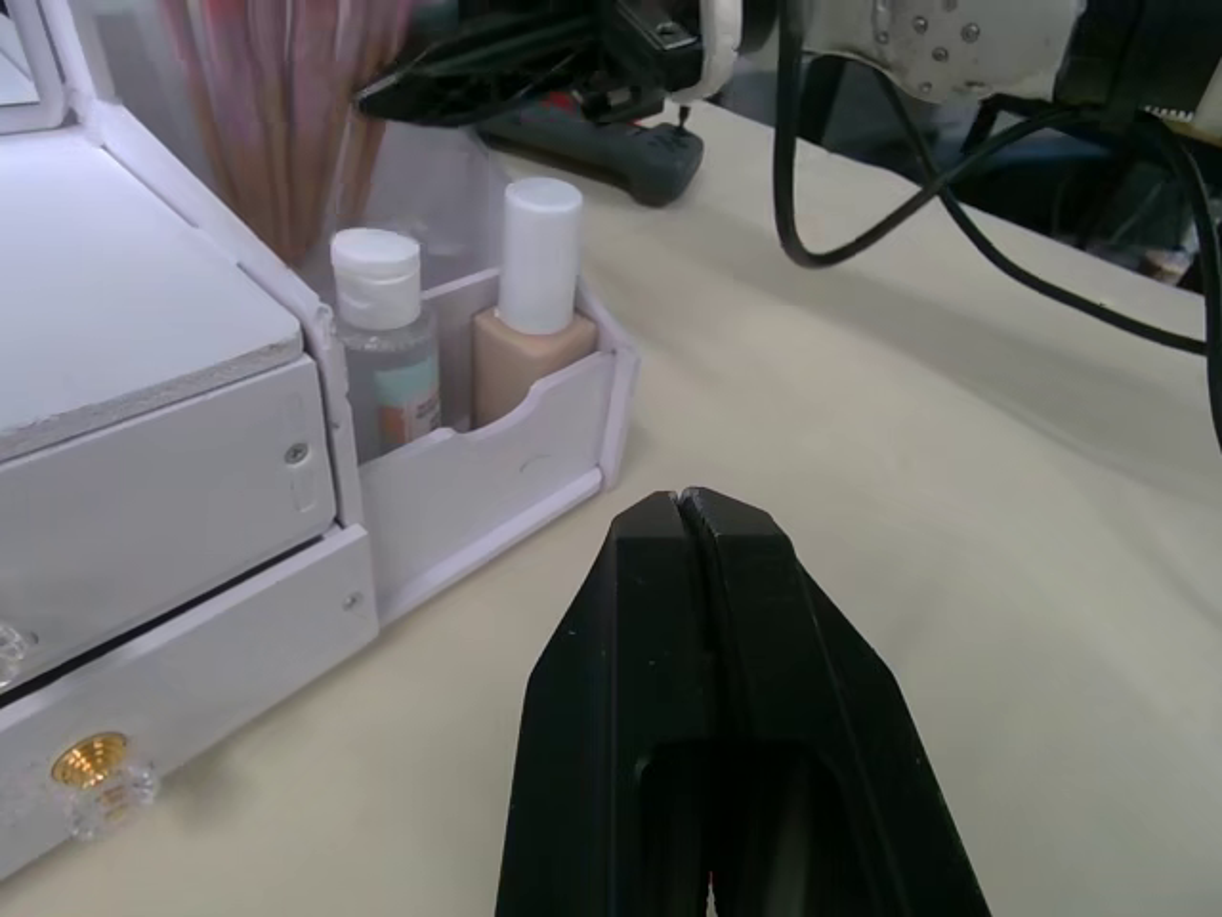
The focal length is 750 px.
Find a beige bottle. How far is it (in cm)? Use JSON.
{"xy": [531, 335], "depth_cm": 25.3}
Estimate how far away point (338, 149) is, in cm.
24.4
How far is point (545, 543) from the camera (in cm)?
28.0
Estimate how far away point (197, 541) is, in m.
0.165
